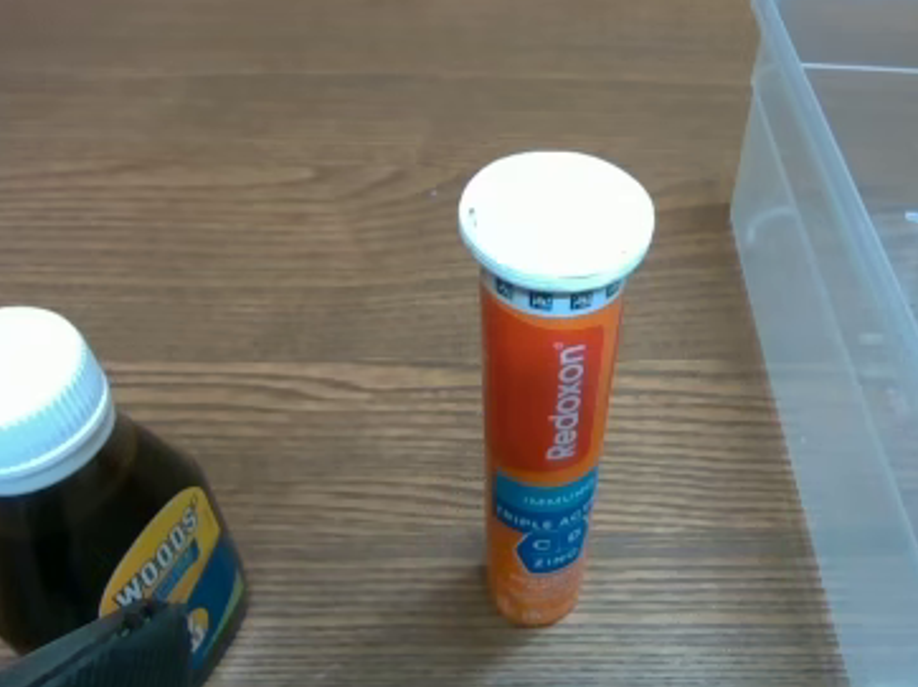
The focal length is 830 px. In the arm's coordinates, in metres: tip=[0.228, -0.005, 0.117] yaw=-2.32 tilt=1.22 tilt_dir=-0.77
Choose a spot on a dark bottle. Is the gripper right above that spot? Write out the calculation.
Dark bottle: at (46, 495)
Spot straight below the gripper: below the image
Offset right in the image ~ -0.093 m
Offset up in the image ~ 0.043 m
Image right, in the arm's axes = (cos(yaw), sin(yaw)) = (cos(-2.32), sin(-2.32)) = (-0.681, -0.732)
Image up, in the arm's axes = (-sin(yaw), cos(yaw)) = (0.732, -0.681)
Move = offset right * image right + offset up * image up = -0.093 * (-0.681, -0.732) + 0.043 * (0.732, -0.681) = (0.095, 0.039) m
New position = tip + move = (0.228, -0.005) + (0.095, 0.039) = (0.323, 0.034) m
Distance to move = sqrt(0.095**2 + 0.039**2) = 0.103 m
Lined up (within 0.02 m)? 0.103 >= 0.02, so no
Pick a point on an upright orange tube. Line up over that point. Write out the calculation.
Upright orange tube: at (559, 381)
Spot straight below the gripper: below the image
Offset right in the image ~ -0.001 m
Offset up in the image ~ 0.060 m
Image right, in the arm's axes = (cos(yaw), sin(yaw)) = (cos(-2.32), sin(-2.32)) = (-0.681, -0.732)
Image up, in the arm's axes = (-sin(yaw), cos(yaw)) = (0.732, -0.681)
Move = offset right * image right + offset up * image up = -0.001 * (-0.681, -0.732) + 0.060 * (0.732, -0.681) = (0.045, -0.040) m
New position = tip + move = (0.228, -0.005) + (0.045, -0.040) = (0.273, -0.045) m
Distance to move = sqrt(0.045**2 + (-0.040)**2) = 0.060 m
Lined up to begin with (within 0.02 m)? 0.060 >= 0.02, so no
